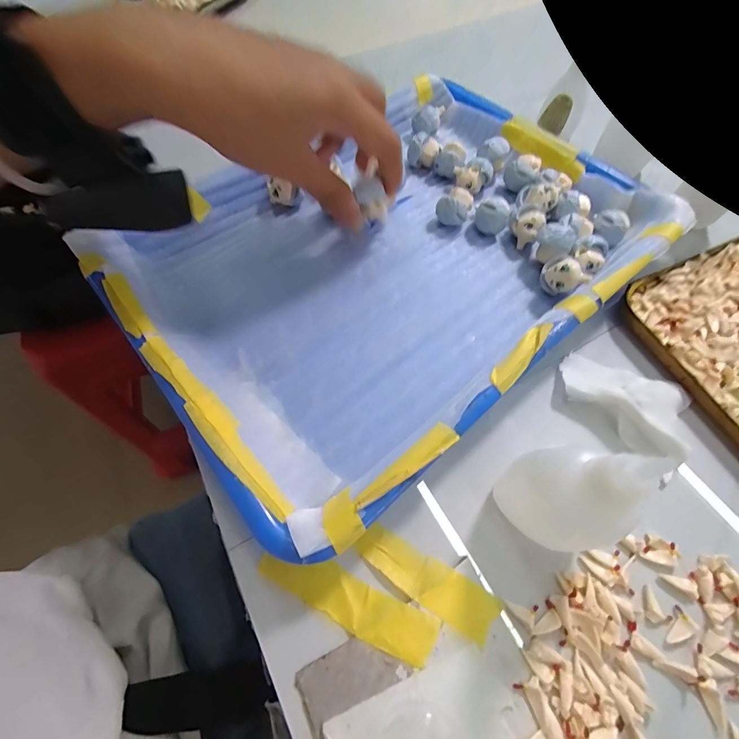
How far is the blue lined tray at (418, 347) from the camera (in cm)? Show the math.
Edges: (275, 553), (667, 193)
Physical span ≈ 35.7 cm
Span in the image = √((667 - 275)² + (553 - 193)²) = 532 px
Focal length ≈ 360 px
Distance = focal length × physical span / span in the image = 360 × 35.7 / 532 = 24.2 cm
